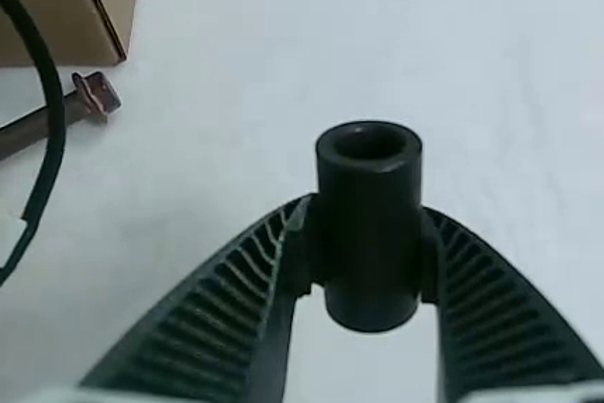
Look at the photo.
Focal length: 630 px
Measure the width of the upright black sleeve from the image. Measure in millimeters.
-> 22 mm
Can u tell how long the upright black sleeve is
1) 88 mm 2) 22 mm 3) 44 mm
-> 3
Need depth of the upright black sleeve from the camera.
1) 116 mm 2) 48 mm 3) 182 mm 4) 74 mm
-> 1
